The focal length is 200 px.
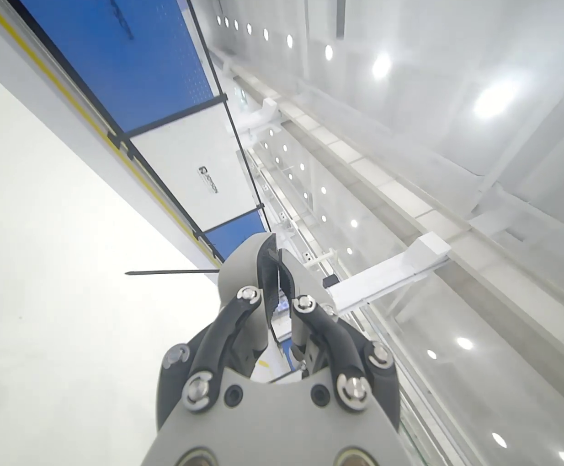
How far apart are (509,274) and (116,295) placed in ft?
10.51

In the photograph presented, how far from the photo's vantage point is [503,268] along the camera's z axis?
7.310ft

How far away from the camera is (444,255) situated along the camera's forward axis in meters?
2.42

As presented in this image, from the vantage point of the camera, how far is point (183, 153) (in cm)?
158.2

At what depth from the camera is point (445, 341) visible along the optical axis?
10.867ft

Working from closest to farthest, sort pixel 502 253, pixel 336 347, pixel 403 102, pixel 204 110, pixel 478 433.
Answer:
pixel 336 347, pixel 204 110, pixel 502 253, pixel 403 102, pixel 478 433

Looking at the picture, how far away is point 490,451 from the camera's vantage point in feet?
10.64

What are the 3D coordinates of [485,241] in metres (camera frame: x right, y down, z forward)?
(2.281, 0.102, 2.414)

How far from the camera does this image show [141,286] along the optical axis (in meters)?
0.35

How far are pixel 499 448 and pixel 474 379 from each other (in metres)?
1.11

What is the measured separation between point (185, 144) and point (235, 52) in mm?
6442

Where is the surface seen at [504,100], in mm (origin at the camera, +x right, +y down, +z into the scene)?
(2030, -1207, 1996)

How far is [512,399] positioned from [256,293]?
14.408 feet

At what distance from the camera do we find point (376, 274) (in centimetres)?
279.3

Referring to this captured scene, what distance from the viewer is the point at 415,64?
2.50 metres

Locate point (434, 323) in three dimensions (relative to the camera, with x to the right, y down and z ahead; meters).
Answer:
(2.441, 1.460, 3.381)

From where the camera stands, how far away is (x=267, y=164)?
245.43 inches

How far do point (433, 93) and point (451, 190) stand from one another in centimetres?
115.3

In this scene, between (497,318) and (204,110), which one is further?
(497,318)

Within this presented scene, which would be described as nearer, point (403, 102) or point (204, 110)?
point (204, 110)

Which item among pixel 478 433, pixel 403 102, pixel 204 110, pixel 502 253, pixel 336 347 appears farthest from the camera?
pixel 478 433

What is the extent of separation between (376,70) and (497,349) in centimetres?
392.7

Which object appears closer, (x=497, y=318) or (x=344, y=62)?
(x=497, y=318)
